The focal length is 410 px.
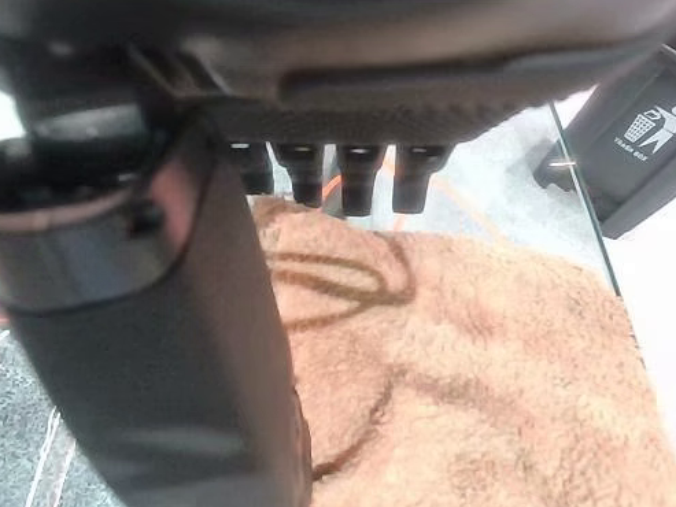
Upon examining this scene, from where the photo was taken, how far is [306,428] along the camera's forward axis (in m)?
0.15

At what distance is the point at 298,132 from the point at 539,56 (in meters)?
0.04

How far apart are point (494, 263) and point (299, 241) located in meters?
0.10

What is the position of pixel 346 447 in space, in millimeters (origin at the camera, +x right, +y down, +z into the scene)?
(3, 69, 148)

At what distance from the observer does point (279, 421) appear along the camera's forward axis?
73 mm

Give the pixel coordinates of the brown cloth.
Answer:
[479,409]

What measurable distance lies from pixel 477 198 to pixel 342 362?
0.528ft

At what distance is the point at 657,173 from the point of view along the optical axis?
815 millimetres

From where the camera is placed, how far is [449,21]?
1.71 inches

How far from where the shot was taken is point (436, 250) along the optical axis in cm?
20.8

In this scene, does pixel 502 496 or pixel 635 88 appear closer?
pixel 502 496

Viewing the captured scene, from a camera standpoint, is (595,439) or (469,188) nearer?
(595,439)

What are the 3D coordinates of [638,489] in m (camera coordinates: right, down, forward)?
(0.113, 0.089, 0.159)

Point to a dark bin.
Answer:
(658, 134)

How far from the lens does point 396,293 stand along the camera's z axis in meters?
0.19

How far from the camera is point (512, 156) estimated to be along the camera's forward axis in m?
0.30

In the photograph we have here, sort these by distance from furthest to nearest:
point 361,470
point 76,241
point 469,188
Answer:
point 469,188, point 361,470, point 76,241

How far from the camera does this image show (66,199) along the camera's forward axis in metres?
0.05

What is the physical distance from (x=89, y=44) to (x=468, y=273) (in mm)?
186
